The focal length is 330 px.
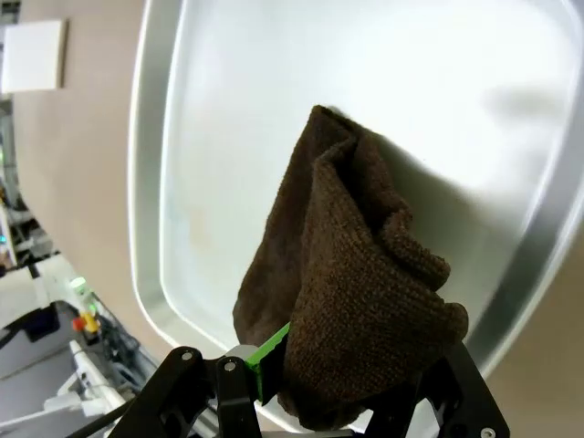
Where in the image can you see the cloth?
[356, 302]

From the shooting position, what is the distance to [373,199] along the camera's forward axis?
11.6cm

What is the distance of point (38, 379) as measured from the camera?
97.00 inches

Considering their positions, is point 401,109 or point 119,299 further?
point 119,299

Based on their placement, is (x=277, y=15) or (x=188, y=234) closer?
(x=277, y=15)

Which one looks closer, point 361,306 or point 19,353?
point 361,306

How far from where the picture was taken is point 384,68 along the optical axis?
6.05 inches

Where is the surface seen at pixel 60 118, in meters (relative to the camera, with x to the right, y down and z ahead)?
(-0.355, -0.168, 0.407)

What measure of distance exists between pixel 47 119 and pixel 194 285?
0.439 metres

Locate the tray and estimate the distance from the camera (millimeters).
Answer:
[238,137], 219 millimeters

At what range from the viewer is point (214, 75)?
216 millimetres

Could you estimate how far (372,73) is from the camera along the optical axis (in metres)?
0.158

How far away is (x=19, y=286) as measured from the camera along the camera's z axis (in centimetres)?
60.9

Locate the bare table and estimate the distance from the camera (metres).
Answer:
(83, 182), 0.398 metres

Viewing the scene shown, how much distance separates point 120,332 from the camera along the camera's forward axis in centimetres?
78.9

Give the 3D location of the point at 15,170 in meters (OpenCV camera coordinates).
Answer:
(-1.689, -0.347, 1.513)

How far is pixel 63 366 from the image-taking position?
8.889 ft

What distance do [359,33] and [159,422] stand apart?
18.9 cm

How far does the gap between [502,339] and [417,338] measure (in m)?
0.115

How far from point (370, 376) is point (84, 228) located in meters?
0.485
